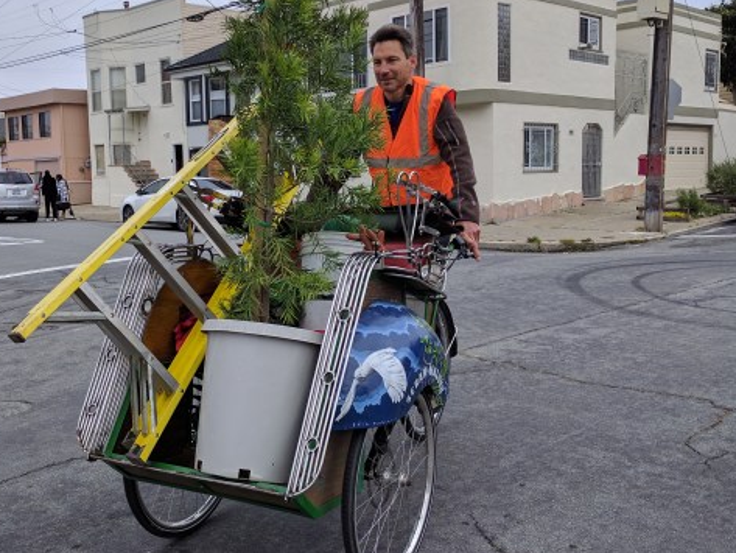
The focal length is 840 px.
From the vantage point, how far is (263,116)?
3.23m

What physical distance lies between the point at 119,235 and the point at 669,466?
126 inches

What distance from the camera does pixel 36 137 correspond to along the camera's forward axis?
1724 inches

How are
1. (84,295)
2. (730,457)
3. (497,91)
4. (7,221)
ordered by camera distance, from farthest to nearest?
1. (7,221)
2. (497,91)
3. (730,457)
4. (84,295)

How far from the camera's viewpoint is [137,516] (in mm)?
3602

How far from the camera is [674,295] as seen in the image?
9.99 metres

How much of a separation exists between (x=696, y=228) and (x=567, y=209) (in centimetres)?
521

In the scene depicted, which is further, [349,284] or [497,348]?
[497,348]

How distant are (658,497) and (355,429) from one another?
1.91 metres

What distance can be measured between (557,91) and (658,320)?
17305 millimetres

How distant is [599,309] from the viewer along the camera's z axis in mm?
9199

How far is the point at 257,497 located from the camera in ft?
9.86

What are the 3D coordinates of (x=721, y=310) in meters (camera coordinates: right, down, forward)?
(3.61, 0.35, 8.90)

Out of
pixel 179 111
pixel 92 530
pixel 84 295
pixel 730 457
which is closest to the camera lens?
pixel 84 295

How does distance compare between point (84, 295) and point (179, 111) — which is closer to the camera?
point (84, 295)

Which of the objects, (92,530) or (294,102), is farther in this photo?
(92,530)

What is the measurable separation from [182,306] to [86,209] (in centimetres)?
3624

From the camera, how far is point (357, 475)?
3.09 metres

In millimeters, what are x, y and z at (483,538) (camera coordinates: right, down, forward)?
(503, 1150, 3766)

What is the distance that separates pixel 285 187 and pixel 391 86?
1.08 meters

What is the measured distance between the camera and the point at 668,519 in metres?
3.95

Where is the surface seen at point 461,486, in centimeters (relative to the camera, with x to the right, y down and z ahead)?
(47, 107, 435)

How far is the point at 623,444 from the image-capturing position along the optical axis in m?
4.92
